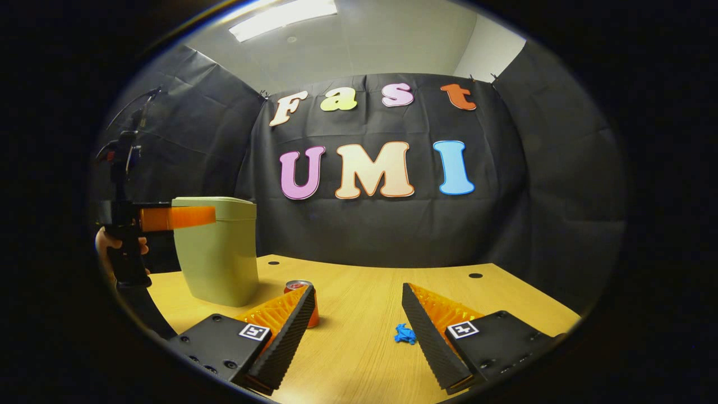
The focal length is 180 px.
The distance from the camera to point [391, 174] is 73.1cm.
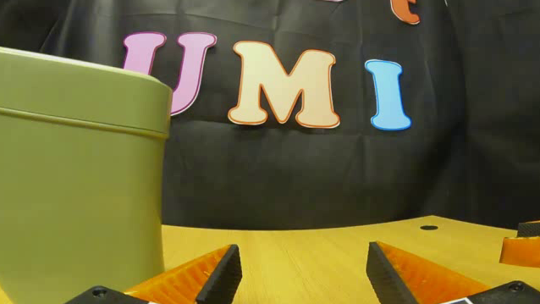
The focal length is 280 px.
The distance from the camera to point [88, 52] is 64.6cm.
